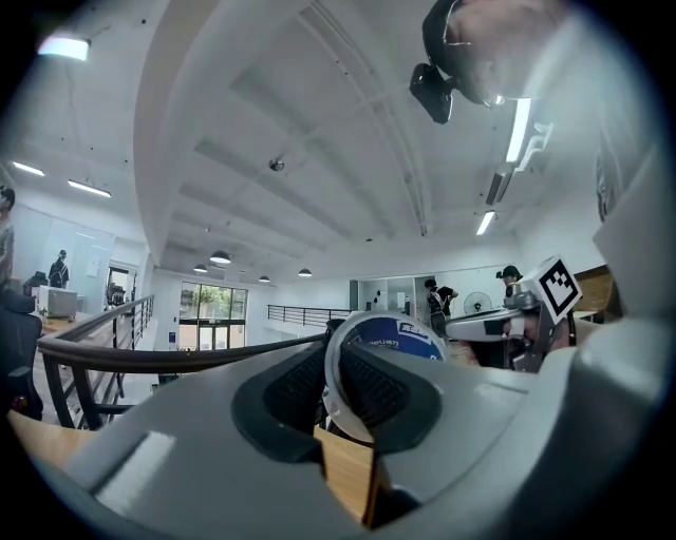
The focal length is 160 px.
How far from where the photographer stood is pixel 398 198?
3.56 meters

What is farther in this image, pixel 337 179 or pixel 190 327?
pixel 190 327

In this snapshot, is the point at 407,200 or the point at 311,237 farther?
the point at 311,237

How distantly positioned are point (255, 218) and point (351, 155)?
345.6 cm

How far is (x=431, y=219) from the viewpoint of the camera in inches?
158.87

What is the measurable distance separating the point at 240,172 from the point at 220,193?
1.02m

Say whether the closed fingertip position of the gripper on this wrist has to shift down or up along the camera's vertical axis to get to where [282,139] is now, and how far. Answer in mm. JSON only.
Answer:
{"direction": "up", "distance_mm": 2151}

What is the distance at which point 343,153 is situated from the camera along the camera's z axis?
2.45 metres

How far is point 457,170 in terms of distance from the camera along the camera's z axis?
7.378 ft

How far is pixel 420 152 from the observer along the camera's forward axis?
2.05m

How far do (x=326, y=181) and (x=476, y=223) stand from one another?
4.58 metres

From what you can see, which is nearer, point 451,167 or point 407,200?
point 451,167

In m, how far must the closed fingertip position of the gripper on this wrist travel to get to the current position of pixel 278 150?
3.29

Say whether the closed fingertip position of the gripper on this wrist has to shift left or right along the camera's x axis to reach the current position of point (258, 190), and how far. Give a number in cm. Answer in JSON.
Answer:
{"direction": "left", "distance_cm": 185.5}

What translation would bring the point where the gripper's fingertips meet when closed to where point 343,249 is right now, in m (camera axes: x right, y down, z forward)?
(0.363, -0.858, 6.621)

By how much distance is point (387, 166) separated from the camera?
103.88 inches

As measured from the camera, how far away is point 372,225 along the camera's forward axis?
5.08 meters

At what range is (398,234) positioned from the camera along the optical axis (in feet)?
18.05

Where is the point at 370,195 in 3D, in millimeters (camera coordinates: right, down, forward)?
(842, -1747, 3584)

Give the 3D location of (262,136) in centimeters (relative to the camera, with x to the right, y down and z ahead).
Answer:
(-119.7, -218.3, 205.6)

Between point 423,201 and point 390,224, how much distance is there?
1.60 metres

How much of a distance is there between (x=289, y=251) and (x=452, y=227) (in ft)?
21.05

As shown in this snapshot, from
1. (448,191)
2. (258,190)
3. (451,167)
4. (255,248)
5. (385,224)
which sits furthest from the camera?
(255,248)

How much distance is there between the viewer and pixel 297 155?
2.47 metres

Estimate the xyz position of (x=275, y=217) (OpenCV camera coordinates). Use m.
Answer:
(-1.852, -1.568, 4.651)

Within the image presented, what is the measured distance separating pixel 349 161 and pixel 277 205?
7.614ft

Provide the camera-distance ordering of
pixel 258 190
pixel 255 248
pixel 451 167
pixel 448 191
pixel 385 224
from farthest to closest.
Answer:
1. pixel 255 248
2. pixel 385 224
3. pixel 258 190
4. pixel 448 191
5. pixel 451 167
